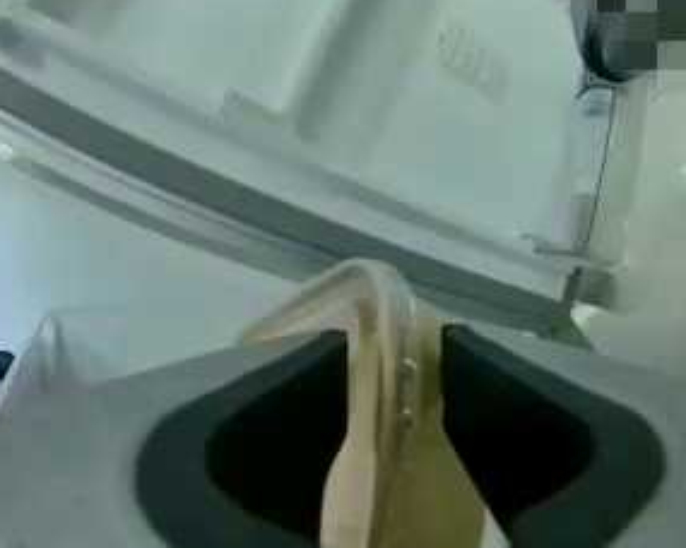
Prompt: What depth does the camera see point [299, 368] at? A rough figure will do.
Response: 10 cm

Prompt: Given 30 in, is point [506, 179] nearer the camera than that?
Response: yes

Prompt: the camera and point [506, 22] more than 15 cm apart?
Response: yes

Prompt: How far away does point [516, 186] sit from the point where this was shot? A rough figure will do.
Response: 36 cm

